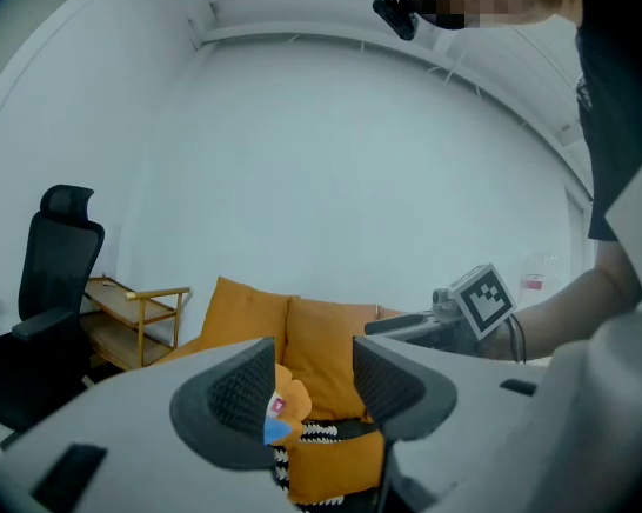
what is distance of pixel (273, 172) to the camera Around 82.5 centimetres
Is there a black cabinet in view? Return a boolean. False
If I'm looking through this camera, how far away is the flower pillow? Around 50.6 centimetres
